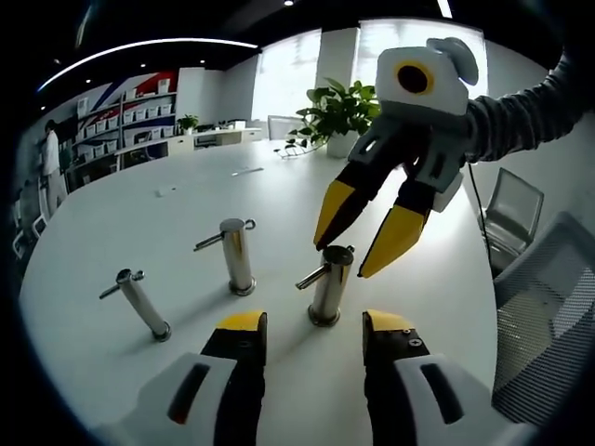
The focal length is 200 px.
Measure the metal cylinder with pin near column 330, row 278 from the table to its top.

approx. 67 millimetres

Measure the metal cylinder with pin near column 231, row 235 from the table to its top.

approx. 65 millimetres

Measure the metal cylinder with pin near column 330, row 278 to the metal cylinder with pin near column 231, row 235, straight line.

approx. 73 millimetres

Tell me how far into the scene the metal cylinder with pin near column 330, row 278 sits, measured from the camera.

approx. 117 millimetres

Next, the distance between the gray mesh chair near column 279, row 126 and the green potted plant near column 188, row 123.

approx. 1983 millimetres

